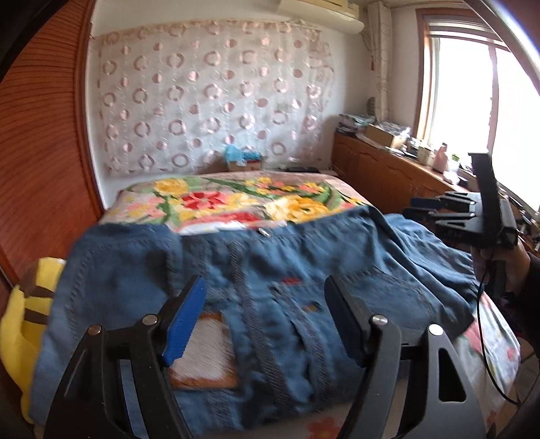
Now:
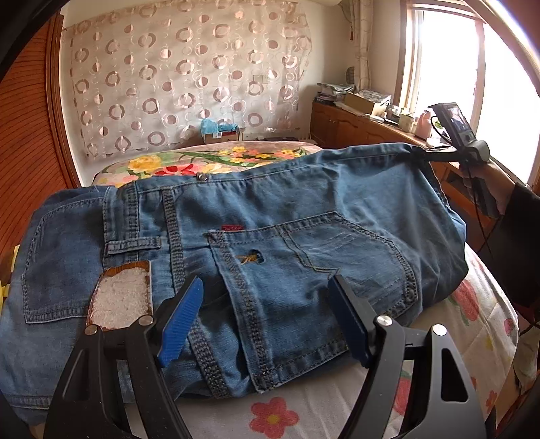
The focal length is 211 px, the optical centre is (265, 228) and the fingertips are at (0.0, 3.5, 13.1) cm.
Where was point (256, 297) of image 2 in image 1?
[323, 341]
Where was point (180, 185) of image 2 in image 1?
[245, 240]
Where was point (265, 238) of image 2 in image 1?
[321, 292]
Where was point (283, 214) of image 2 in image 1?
[331, 267]
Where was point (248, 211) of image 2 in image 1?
[303, 265]
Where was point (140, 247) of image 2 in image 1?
[212, 298]
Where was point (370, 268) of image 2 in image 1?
[403, 315]
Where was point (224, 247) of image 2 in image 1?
[288, 299]
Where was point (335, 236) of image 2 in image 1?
[376, 288]
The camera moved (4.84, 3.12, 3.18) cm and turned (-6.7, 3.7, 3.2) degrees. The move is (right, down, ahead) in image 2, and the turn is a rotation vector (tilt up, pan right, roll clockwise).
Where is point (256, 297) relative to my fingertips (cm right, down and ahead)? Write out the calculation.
In image 1: (323, 341)
Lens distortion: too large to triangulate
Depth by eye ~ 13.8 cm
Right of the camera = (x - centre x) * depth / focal length = (256 - 265) * 13.8 / 211 = -0.6 cm
Down from the camera = (y - centre y) * depth / focal length = (297 - 228) * 13.8 / 211 = 4.5 cm
From the fingertips = (right, down, depth) - fingertips = (-0.6, 4.5, 13.8) - (0.0, 3.5, 13.1) = (-0.6, 1.0, 0.7) cm
Between the fingers? maybe
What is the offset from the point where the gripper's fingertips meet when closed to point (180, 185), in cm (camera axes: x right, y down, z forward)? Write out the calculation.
In image 1: (245, 240)
Lens distortion: too large to triangulate
Depth by eye ~ 19.3 cm
Right of the camera ~ -8.4 cm
Down from the camera ~ -4.3 cm
From the fingertips = (right, down, depth) - fingertips = (-8.4, -4.3, 19.3) - (0.0, 3.5, 13.1) = (-8.4, -7.8, 6.2) cm
Between the fingers? no
